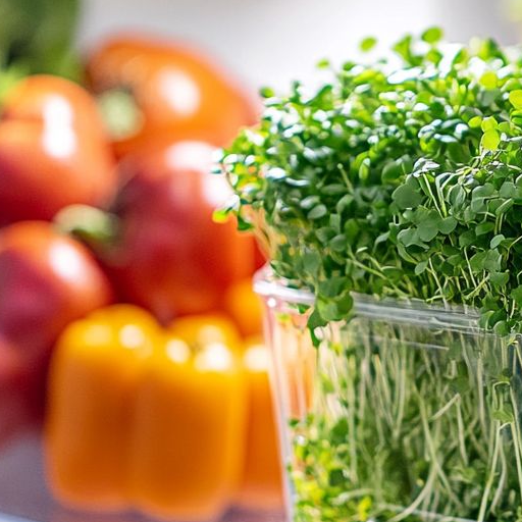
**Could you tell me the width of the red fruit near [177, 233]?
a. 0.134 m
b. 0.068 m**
b

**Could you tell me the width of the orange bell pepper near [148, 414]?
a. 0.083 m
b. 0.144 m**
a

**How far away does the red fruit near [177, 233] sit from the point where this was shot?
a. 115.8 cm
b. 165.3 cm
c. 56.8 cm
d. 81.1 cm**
d

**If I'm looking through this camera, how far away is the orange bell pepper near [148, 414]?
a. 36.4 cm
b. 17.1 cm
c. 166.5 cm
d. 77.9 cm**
d

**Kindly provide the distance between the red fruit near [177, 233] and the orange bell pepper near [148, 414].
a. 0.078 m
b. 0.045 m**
a

